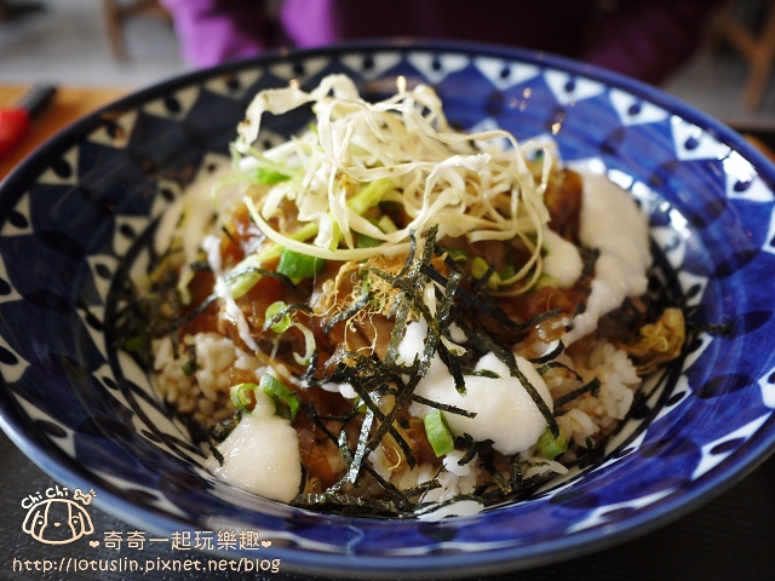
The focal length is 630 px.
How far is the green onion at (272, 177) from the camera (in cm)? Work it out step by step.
Edge pixels: (250, 175), (290, 177)
Real size ≈ 2.0 cm
Size in the image = √((290 - 250)² + (177 - 175)²) = 40 px
Distance from the camera = focal length · real size / size in the image = 630 · 2.0 / 40 = 31.5 cm
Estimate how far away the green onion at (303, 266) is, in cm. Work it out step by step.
Edge pixels: (279, 259), (320, 270)
Real size ≈ 1.9 cm
Size in the image = √((320 - 279)² + (270 - 259)²) = 42 px
Distance from the camera = focal length · real size / size in the image = 630 · 1.9 / 42 = 28.5 cm
